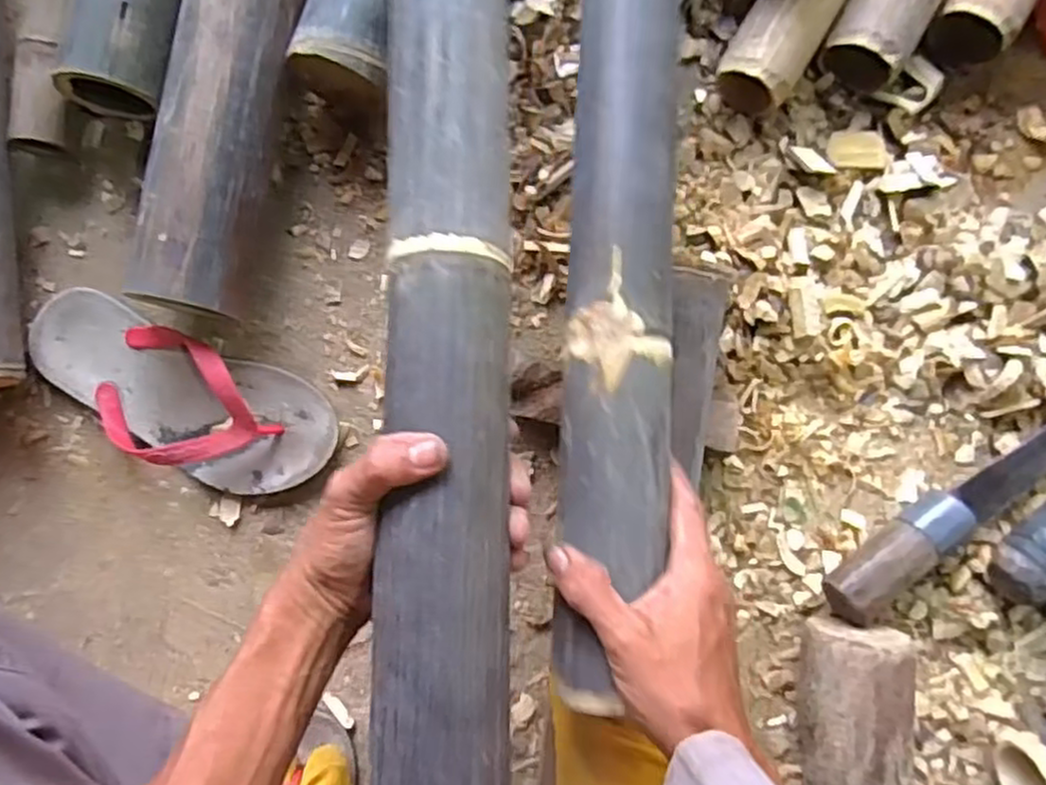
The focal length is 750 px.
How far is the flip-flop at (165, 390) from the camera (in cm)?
54.7
